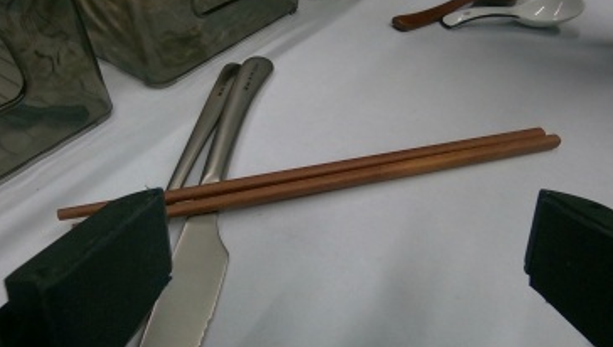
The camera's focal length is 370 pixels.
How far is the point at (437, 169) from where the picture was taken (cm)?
18.9 centimeters or so.
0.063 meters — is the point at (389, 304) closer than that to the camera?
no
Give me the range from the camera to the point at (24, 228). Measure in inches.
Roughly 5.9 inches.
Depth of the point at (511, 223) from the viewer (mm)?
Roughly 174 millimeters.
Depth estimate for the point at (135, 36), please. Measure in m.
0.194 meters, roughly.
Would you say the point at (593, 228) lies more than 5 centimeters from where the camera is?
yes
